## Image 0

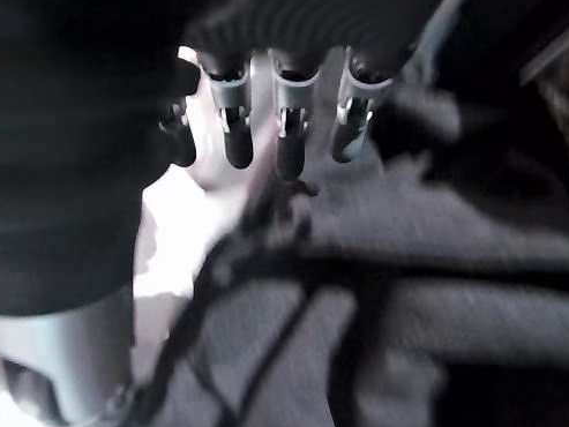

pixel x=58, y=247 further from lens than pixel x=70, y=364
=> Nope.
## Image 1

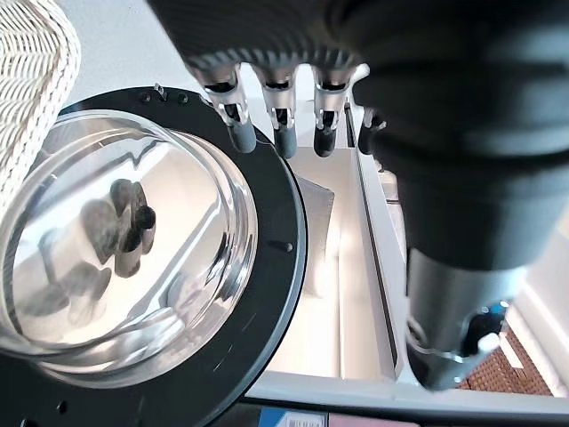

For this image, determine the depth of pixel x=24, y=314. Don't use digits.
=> Twenty-six centimetres.
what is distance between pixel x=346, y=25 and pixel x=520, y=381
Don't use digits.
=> Fifty-seven centimetres.
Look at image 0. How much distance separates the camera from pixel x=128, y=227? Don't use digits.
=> Eight centimetres.
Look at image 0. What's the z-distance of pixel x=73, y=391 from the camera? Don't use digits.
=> Ten centimetres.
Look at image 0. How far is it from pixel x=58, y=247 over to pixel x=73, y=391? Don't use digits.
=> Six centimetres.
